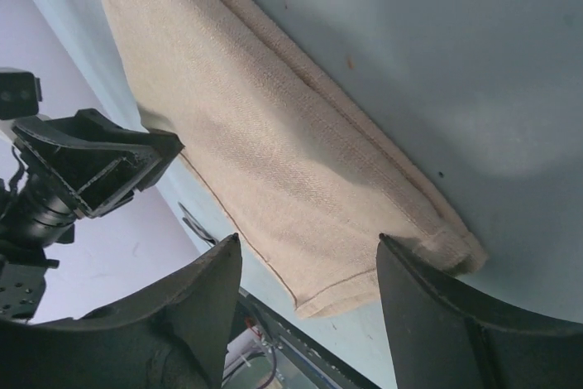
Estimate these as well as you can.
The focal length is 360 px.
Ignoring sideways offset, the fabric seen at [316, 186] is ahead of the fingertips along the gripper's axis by 1.0 in.
